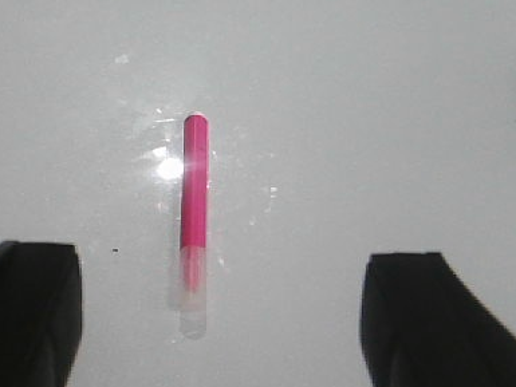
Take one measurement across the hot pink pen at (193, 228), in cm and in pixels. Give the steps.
Real size ≈ 12.8 cm
Endpoints: (192, 310), (196, 113)
Apparent size = √((196 − 192)² + (310 − 113)²) = 197 px
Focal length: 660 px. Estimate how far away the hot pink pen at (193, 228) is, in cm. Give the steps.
Depth = focal length × real size ÷ apparent size = 660 × 12.8 ÷ 197 = 42.9 cm
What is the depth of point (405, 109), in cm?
45.5
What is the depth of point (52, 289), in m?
0.098
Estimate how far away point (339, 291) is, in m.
0.385
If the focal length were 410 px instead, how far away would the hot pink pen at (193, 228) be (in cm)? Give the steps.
Depth = focal length × real size ÷ apparent size = 410 × 12.8 ÷ 197 = 26.6 cm
